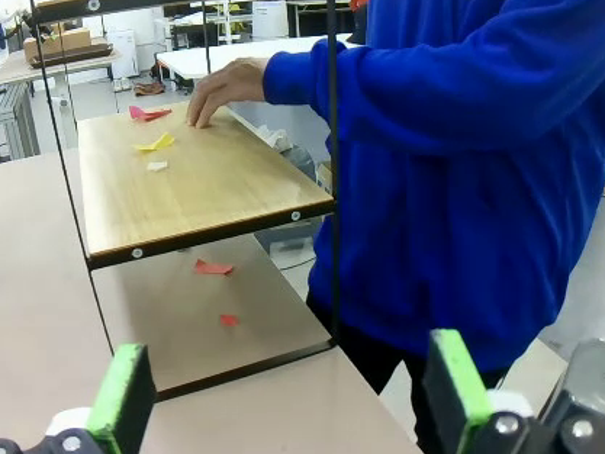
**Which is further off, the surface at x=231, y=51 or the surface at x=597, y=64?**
the surface at x=231, y=51

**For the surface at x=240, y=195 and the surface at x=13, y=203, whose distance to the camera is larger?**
the surface at x=13, y=203

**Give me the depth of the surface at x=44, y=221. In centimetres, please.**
roughly 76.3 cm

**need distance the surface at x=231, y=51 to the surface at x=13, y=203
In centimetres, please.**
roughly 150.3 cm

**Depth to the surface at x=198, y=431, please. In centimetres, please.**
roughly 41.6 cm

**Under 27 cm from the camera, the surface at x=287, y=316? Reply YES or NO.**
NO

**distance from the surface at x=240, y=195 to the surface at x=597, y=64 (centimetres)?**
roughly 31.3 cm

